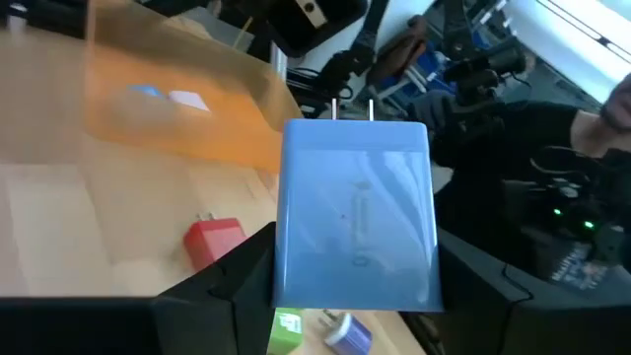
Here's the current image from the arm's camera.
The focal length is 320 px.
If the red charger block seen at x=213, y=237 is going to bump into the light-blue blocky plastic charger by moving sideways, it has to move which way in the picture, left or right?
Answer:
Right.
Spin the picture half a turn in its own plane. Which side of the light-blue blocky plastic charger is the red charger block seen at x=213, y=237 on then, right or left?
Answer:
Right.
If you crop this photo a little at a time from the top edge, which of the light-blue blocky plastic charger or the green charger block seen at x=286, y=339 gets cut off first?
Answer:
The light-blue blocky plastic charger.
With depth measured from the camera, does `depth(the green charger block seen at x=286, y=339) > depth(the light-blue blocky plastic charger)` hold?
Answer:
Yes.
